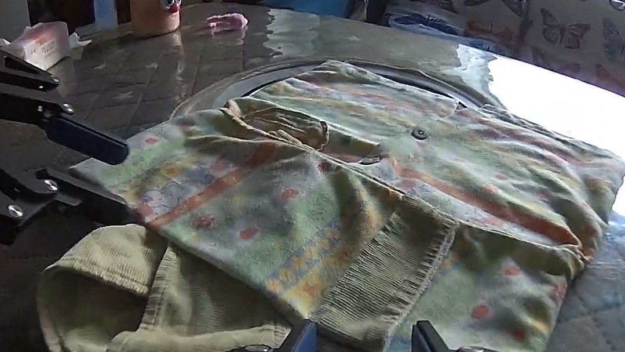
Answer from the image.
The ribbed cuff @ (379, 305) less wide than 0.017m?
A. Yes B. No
B
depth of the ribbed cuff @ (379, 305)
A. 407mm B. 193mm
B
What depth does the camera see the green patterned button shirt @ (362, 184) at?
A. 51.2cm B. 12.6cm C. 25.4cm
C
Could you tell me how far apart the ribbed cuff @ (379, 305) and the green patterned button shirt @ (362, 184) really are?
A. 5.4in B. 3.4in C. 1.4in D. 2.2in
B
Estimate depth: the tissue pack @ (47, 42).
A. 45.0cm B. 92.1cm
A
